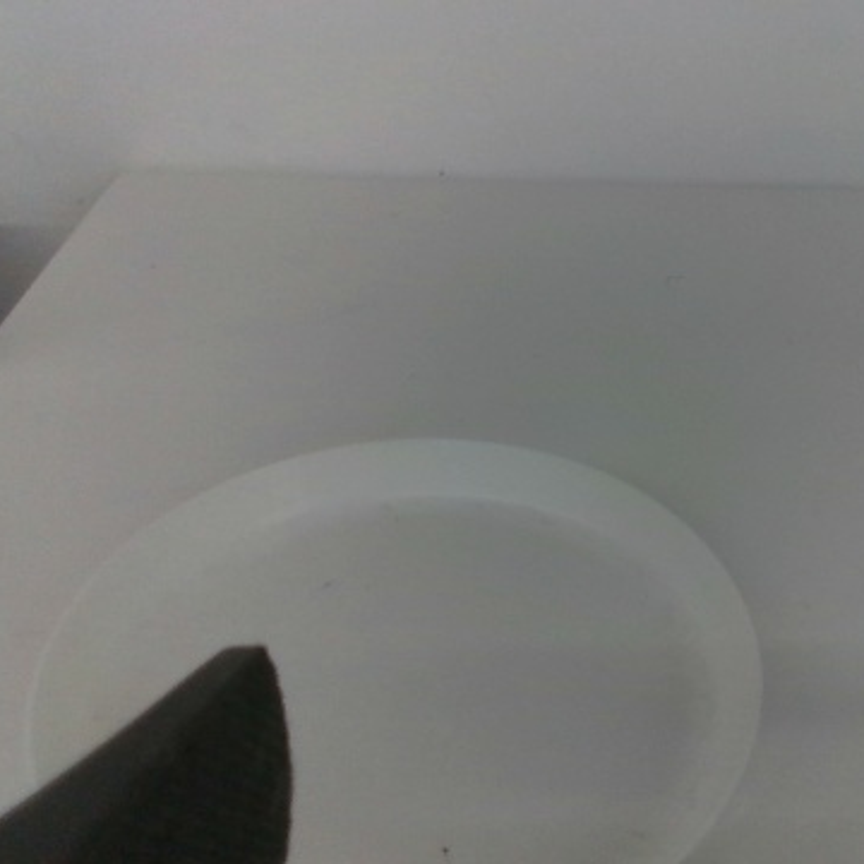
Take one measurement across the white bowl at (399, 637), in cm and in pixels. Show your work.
True size ≈ 20.0 cm
Edges: (46, 651), (757, 651)
Size in the image = 757 - 46 = 711 px
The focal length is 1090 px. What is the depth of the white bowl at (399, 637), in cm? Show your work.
Depth = focal length * true size / size in the image = 1090 * 20.0 / 711 = 30.7 cm
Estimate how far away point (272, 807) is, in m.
0.113
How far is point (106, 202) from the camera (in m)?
0.595
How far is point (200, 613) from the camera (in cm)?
33.5
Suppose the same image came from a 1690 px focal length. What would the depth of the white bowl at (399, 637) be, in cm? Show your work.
Depth = focal length * true size / size in the image = 1690 * 20.0 / 711 = 47.5 cm
